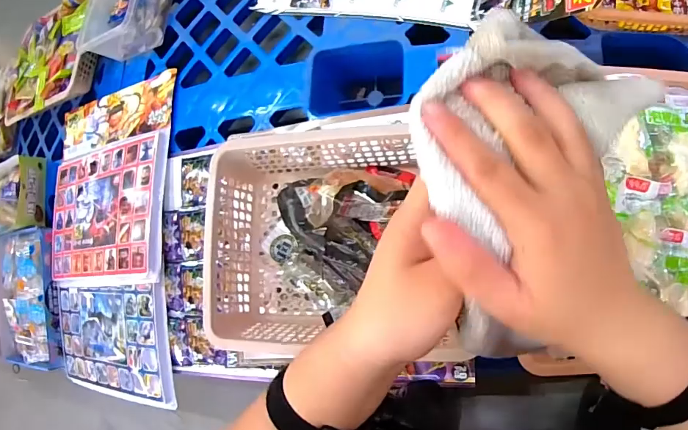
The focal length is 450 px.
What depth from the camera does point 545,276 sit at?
0.600 feet

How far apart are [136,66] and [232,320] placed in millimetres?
530

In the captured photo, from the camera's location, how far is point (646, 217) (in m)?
0.371

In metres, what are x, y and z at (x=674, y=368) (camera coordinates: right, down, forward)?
(0.168, 0.080, 0.178)

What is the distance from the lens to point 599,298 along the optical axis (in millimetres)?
182

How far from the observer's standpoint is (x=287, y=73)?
25.65 inches

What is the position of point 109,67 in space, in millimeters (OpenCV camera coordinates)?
(-500, -296, 798)

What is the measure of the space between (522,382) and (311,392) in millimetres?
492

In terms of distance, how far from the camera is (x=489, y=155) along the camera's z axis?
19.1 centimetres

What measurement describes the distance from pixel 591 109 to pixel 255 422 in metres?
0.270

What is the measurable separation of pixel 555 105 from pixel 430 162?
0.068 m

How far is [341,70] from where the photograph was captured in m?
0.634

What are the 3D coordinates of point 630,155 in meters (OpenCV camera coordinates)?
(0.288, -0.068, 0.394)

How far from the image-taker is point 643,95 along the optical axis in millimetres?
196

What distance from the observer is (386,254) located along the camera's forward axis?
22.9 cm

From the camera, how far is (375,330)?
0.227 m
